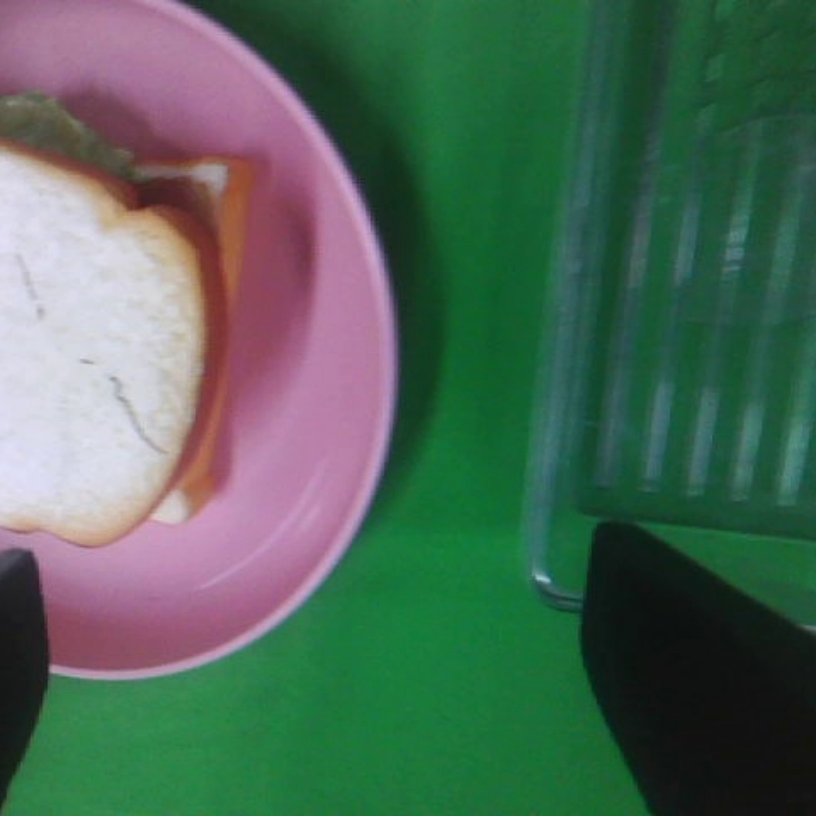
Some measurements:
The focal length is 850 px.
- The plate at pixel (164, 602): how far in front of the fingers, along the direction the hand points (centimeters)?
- 13.3 cm
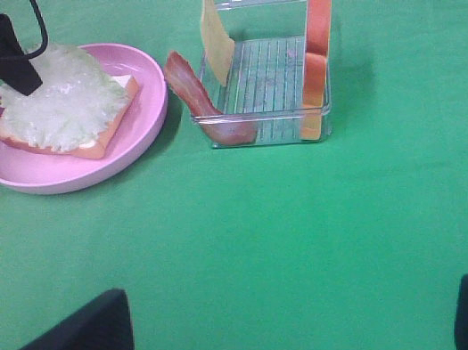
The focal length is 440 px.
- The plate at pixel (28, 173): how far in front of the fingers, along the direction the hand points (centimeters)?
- 32.8 cm
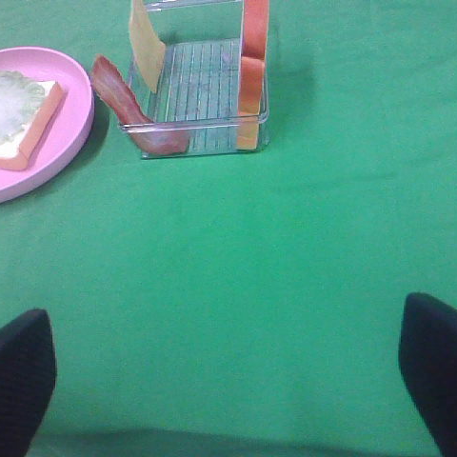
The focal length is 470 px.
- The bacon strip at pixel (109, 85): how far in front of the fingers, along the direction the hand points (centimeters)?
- 31.0 cm
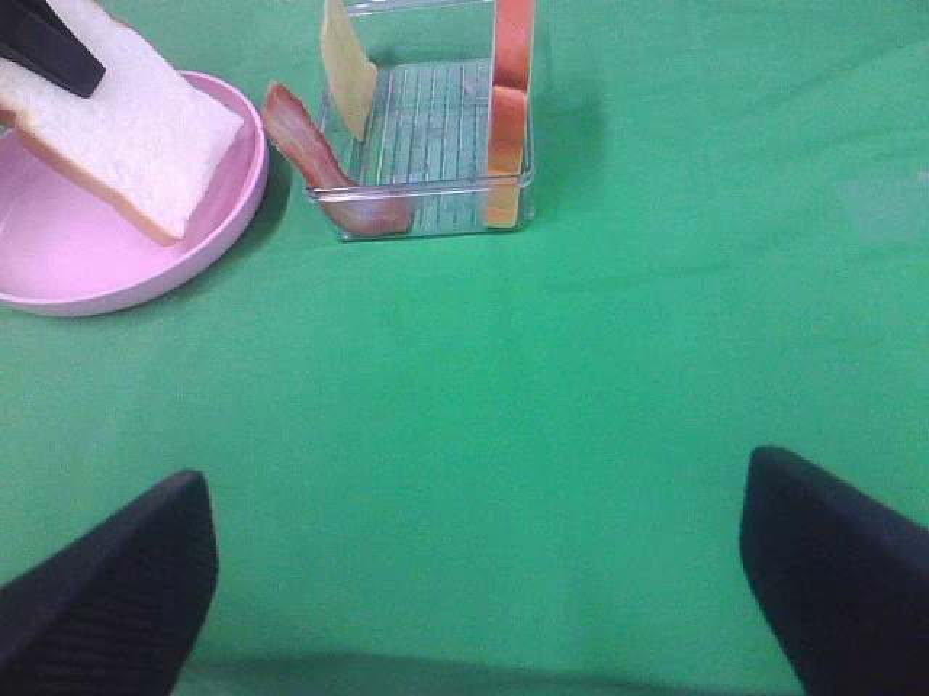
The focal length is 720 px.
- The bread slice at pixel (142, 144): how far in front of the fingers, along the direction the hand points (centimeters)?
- 33.3 cm
